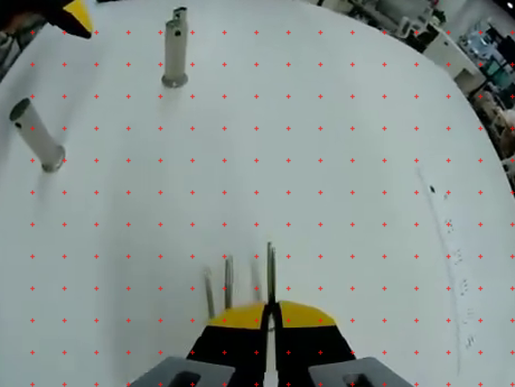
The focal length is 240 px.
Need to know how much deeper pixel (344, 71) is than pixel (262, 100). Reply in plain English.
The gap is 3.0 inches.
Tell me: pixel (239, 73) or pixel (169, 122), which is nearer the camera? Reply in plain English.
Pixel (169, 122) is closer.
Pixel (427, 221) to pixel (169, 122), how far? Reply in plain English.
Around 11.4 inches.
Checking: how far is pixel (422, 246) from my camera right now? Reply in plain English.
It's about 8.1 inches away.
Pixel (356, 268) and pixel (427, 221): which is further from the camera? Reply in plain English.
That's pixel (427, 221).
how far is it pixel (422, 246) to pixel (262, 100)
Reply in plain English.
Just about 9.0 inches.
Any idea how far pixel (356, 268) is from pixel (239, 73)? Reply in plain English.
Somewhere around 8.8 inches.
